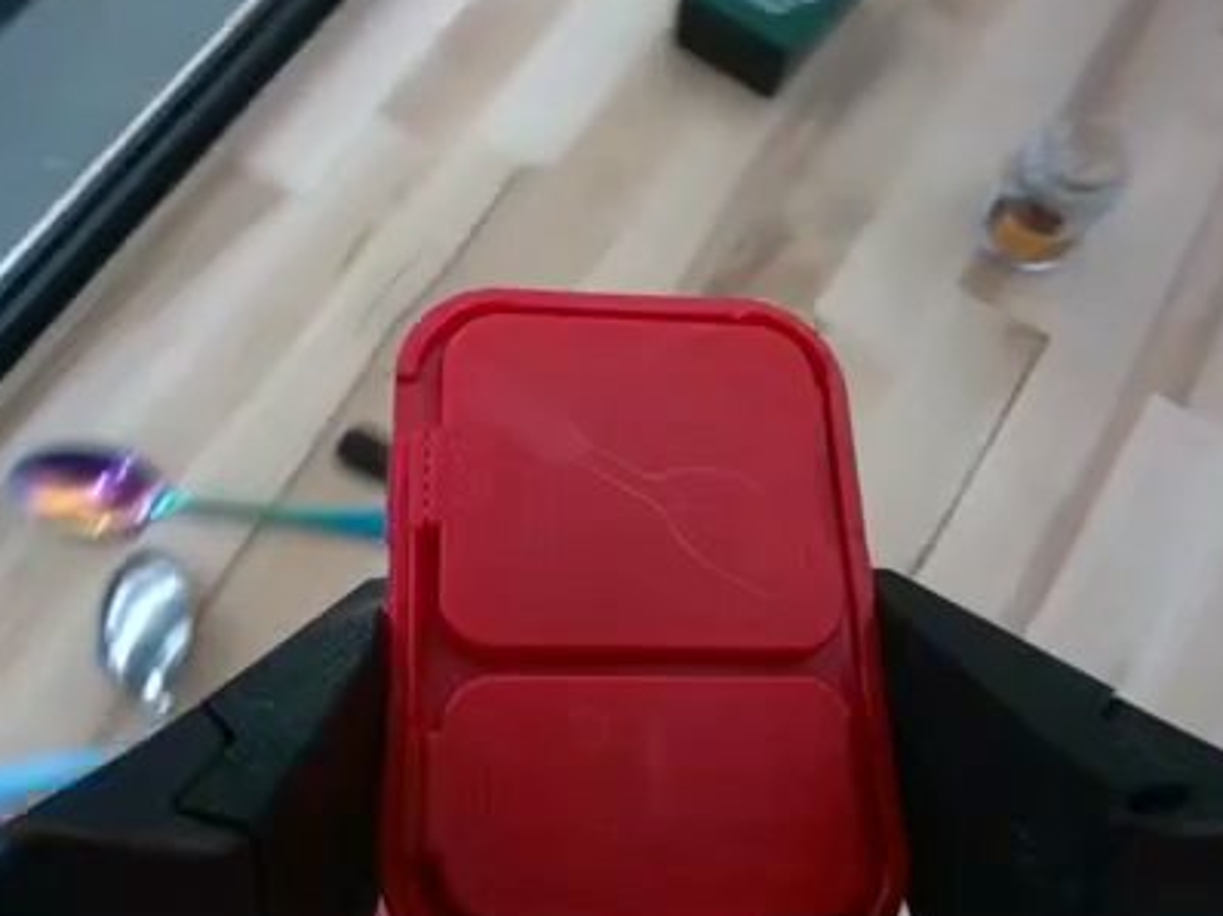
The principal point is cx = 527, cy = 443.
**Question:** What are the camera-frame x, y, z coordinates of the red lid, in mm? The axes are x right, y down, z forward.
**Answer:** (10, 32, 84)

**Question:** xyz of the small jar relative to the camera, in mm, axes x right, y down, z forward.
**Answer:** (199, -96, 369)

